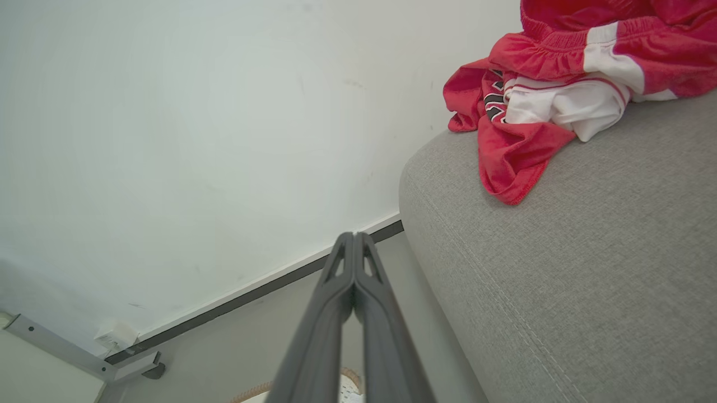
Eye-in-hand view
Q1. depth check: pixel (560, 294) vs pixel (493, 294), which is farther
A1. pixel (493, 294)

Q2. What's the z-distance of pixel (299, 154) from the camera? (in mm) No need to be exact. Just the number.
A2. 669

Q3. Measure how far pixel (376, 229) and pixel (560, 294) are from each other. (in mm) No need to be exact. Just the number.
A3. 623

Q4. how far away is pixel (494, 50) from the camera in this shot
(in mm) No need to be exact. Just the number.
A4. 297

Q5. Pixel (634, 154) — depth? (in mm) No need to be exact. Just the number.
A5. 209

